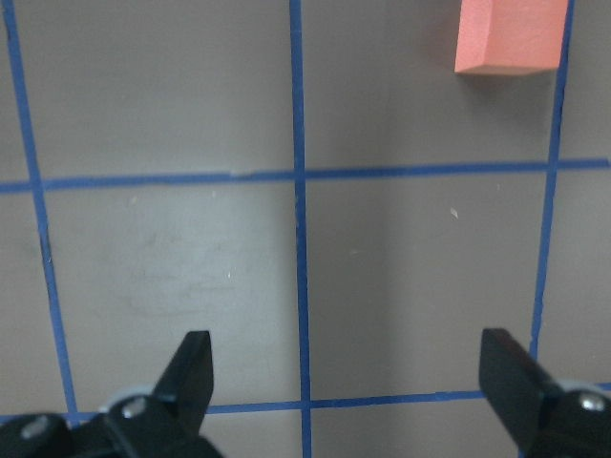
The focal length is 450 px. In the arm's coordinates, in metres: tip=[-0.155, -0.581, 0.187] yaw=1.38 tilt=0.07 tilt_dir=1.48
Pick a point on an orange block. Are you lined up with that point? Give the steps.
Orange block: pixel (508, 37)
Going straight down, the gripper lands at: (312, 216)
Gap right in the image ≈ 0.140 m
Gap up in the image ≈ 0.137 m
Image right, in the arm's axes = (cos(yaw), sin(yaw)) = (cos(1.38), sin(1.38)) = (0.190, 0.982)
Image up, in the arm's axes = (-sin(yaw), cos(yaw)) = (-0.982, 0.190)
Move = gap right * image right + gap up * image up = 0.140 * (0.190, 0.982) + 0.137 * (-0.982, 0.190) = (-0.108, 0.164) m
Target = tip + move = (-0.155, -0.581) + (-0.108, 0.164) = (-0.263, -0.417) m
Distance to move = sqrt((-0.108)^2 + 0.164^2) = 0.196 m
Lined up (within 0.02 m)? 0.196 >= 0.02, so no
